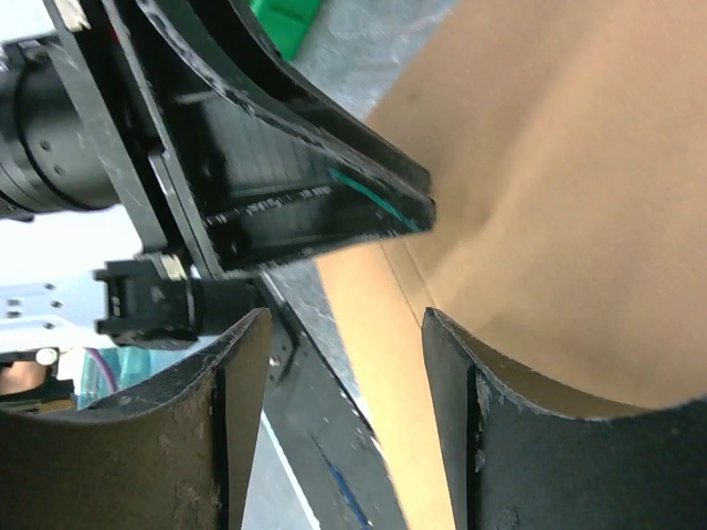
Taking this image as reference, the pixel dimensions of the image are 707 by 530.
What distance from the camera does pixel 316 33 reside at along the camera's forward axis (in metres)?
0.409

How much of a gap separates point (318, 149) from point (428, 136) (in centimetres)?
8.2

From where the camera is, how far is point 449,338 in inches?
4.48

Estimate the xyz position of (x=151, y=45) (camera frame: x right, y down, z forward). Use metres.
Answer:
(-0.056, -0.061, 0.120)

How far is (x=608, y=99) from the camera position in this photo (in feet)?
0.479

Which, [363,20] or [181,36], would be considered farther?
[363,20]

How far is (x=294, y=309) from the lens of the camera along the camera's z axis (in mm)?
421

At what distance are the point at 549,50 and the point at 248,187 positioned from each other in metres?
0.126

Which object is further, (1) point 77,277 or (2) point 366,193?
(1) point 77,277

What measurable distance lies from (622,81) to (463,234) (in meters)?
0.076

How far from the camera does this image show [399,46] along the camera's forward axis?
32.1 centimetres

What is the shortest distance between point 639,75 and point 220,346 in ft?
0.510

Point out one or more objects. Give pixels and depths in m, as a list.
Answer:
- box [574,166]: 0.152 m

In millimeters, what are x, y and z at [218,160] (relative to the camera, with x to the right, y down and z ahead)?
(-45, -35, 145)

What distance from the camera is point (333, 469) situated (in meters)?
0.363

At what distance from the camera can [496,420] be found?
0.075m

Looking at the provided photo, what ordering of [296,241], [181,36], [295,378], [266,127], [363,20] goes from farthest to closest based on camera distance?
[295,378] > [363,20] > [296,241] > [266,127] > [181,36]

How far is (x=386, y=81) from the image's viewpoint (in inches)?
13.06
